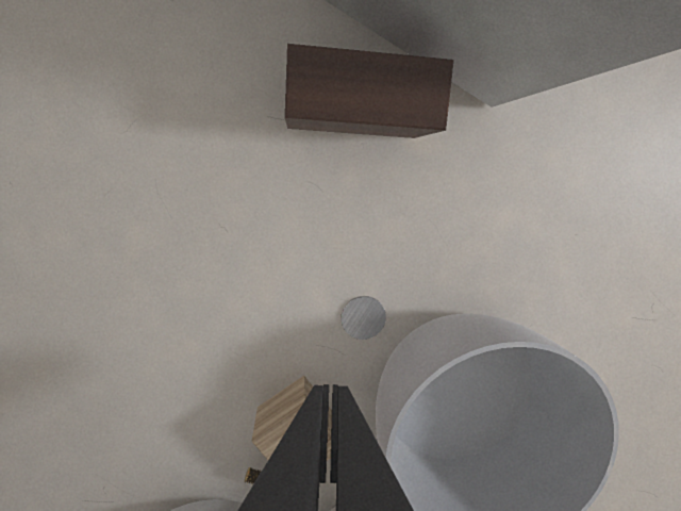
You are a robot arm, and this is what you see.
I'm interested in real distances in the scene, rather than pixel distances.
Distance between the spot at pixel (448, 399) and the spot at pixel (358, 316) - 2.8 inches
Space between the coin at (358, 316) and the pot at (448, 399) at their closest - 0.5 inches
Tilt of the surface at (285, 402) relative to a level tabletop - 90 degrees
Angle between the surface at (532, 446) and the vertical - 13 degrees
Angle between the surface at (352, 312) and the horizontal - 0 degrees
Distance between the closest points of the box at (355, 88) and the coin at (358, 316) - 3.2 inches
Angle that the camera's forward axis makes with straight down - 13 degrees
